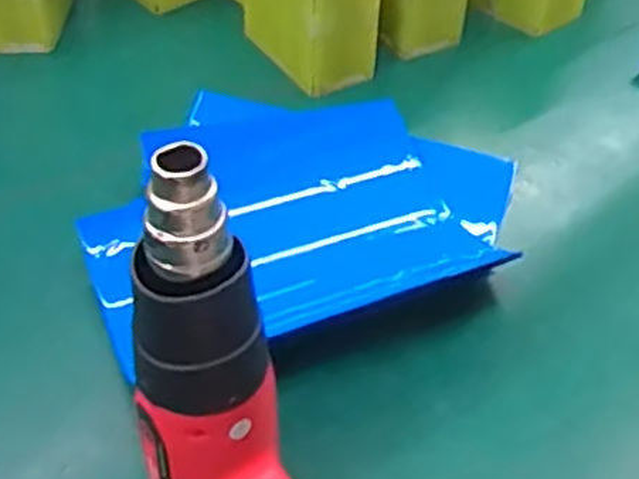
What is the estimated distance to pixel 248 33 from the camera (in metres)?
0.900

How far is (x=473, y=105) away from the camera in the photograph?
2.743ft

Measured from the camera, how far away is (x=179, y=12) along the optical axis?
0.955 metres

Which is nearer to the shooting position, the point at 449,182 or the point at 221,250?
the point at 221,250

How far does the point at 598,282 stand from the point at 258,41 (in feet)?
1.348

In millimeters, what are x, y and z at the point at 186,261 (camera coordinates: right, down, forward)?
(-55, 9, 361)

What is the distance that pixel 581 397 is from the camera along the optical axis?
23.68 inches

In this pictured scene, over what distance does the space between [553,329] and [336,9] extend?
338mm

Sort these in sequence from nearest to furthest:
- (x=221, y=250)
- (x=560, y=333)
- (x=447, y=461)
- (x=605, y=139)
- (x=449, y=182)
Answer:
(x=221, y=250), (x=447, y=461), (x=560, y=333), (x=449, y=182), (x=605, y=139)

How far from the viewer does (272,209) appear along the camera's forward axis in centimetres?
61.8

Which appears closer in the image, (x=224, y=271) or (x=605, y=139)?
(x=224, y=271)

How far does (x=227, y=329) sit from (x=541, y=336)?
318mm

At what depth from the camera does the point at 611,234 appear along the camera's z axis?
72.4 centimetres

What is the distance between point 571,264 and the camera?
697 millimetres

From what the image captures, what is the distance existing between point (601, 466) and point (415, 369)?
0.128 metres

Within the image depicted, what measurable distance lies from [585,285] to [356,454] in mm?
234

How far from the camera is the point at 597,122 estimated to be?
0.828m

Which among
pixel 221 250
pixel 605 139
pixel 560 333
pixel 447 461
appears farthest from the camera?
pixel 605 139

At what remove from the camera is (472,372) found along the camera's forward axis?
0.616m

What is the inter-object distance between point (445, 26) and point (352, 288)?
397mm

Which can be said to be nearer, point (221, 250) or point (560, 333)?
point (221, 250)

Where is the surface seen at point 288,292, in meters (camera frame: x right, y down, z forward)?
(-0.021, 0.035, 0.576)

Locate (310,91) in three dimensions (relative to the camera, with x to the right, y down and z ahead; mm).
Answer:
(-9, -141, 839)
